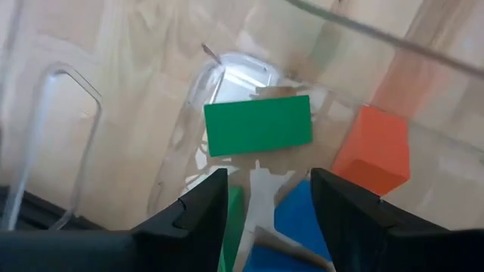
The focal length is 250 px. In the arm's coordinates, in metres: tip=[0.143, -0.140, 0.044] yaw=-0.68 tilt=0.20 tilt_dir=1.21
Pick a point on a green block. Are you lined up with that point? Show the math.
Green block: at (258, 124)
Going straight down, the gripper lands at: (264, 152)
Offset right in the picture ~ -0.005 m
Offset up in the picture ~ 0.022 m
Picture right, in the arm's axes = (cos(yaw), sin(yaw)) = (cos(-0.68), sin(-0.68)) = (0.778, -0.629)
Picture up, in the arm's axes = (-sin(yaw), cos(yaw)) = (0.629, 0.778)
Move = offset right * picture right + offset up * picture up = -0.005 * (0.778, -0.629) + 0.022 * (0.629, 0.778) = (0.010, 0.020) m
Target = tip + move = (0.143, -0.140) + (0.010, 0.020) = (0.153, -0.120) m
Length of the move = sqrt(0.010**2 + 0.020**2) = 0.022 m
Lined up (within 0.02 m)? 0.022 >= 0.02, so no
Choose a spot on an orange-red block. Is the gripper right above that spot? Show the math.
Orange-red block: at (372, 149)
Going straight down, the gripper lands at: (264, 152)
Offset right in the picture ~ 0.057 m
Offset up in the picture ~ 0.009 m
Picture right, in the arm's axes = (cos(yaw), sin(yaw)) = (cos(-0.68), sin(-0.68)) = (0.778, -0.629)
Picture up, in the arm's axes = (-sin(yaw), cos(yaw)) = (0.629, 0.778)
Move = offset right * picture right + offset up * picture up = 0.057 * (0.778, -0.629) + 0.009 * (0.629, 0.778) = (0.050, -0.029) m
Target = tip + move = (0.143, -0.140) + (0.050, -0.029) = (0.193, -0.169) m
Length of the move = sqrt(0.050**2 + (-0.029)**2) = 0.058 m
Lined up (within 0.02 m)? 0.058 >= 0.02, so no
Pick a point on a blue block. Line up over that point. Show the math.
Blue block: at (303, 219)
Going straight down, the gripper lands at: (264, 152)
Offset right in the picture ~ 0.026 m
Offset up in the picture ~ -0.041 m
Picture right, in the arm's axes = (cos(yaw), sin(yaw)) = (cos(-0.68), sin(-0.68)) = (0.778, -0.629)
Picture up, in the arm's axes = (-sin(yaw), cos(yaw)) = (0.629, 0.778)
Move = offset right * picture right + offset up * picture up = 0.026 * (0.778, -0.629) + (-0.041) * (0.629, 0.778) = (-0.006, -0.048) m
Target = tip + move = (0.143, -0.140) + (-0.006, -0.048) = (0.137, -0.188) m
Length of the move = sqrt((-0.006)**2 + (-0.048)**2) = 0.048 m
Already lined up (within 0.02 m)? 0.048 >= 0.02, so no
